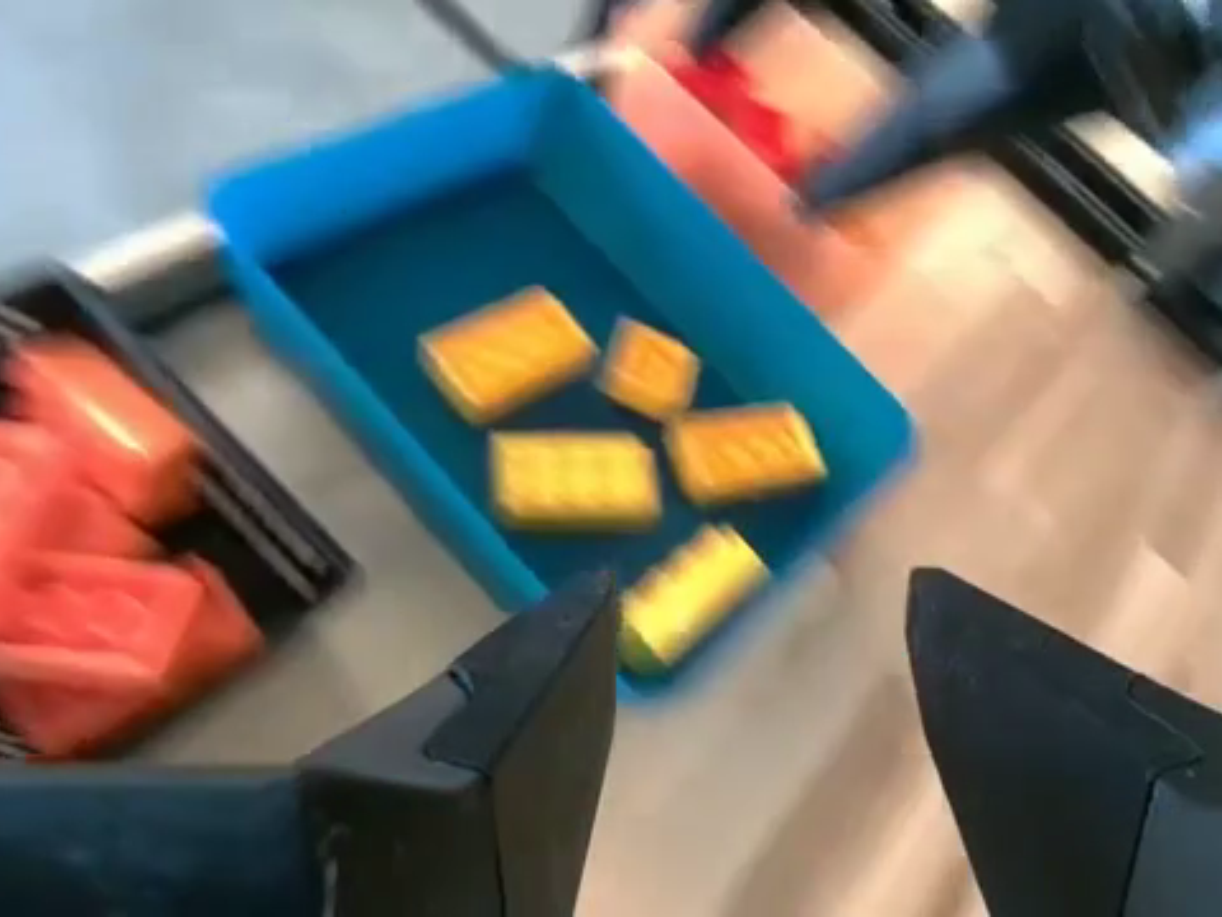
Starting from the centre of the picture, which direction leads toward the orange block at (82,398), right or left?
Left.

If the photo were mistakenly rotated 180 degrees and then flipped left-to-right, which side of centre would the orange block at (82,398) be on, left or right?
Left.

